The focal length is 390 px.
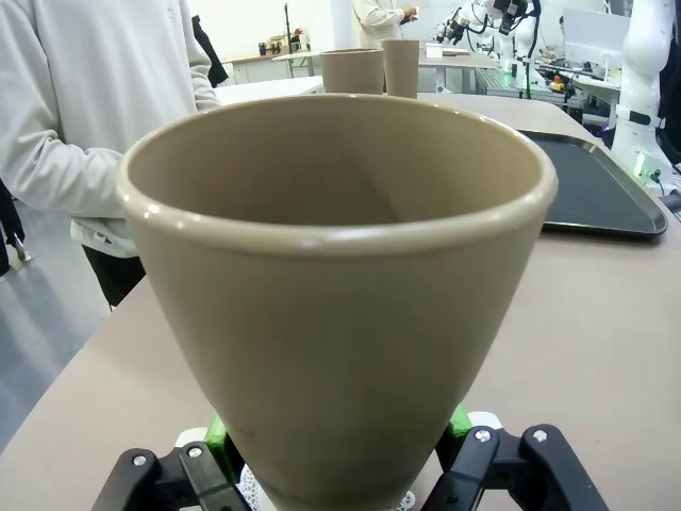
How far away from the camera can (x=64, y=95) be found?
0.399m

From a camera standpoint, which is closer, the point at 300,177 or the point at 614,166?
the point at 300,177

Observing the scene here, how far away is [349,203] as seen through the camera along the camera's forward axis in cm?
11.1

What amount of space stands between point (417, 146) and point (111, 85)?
1.783 feet

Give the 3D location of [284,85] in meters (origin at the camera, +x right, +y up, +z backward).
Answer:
(-0.208, 0.645, -1.306)

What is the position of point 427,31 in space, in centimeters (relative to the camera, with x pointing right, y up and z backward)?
(93.2, 250.7, -362.0)

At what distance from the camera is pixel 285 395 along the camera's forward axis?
64 millimetres

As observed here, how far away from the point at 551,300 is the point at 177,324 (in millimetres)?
289

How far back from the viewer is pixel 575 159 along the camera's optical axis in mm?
519

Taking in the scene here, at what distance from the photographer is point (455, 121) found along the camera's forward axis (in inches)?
3.53

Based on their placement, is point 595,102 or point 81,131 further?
point 595,102

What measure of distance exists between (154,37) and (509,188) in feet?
2.146

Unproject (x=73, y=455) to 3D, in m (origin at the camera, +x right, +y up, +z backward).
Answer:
(-0.176, -0.127, -0.187)

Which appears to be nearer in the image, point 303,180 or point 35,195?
point 303,180

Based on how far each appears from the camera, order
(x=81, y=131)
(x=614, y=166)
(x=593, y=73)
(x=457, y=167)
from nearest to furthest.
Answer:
1. (x=457, y=167)
2. (x=81, y=131)
3. (x=614, y=166)
4. (x=593, y=73)

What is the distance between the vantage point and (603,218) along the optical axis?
0.367 m

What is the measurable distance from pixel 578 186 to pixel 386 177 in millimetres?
453

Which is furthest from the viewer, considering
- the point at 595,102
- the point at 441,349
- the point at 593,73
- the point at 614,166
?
the point at 595,102

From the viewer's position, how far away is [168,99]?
0.554 metres

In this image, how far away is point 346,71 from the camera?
1.451 feet

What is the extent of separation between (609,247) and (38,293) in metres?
2.563

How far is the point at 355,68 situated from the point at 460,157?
40.7 centimetres

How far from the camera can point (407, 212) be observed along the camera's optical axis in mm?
108
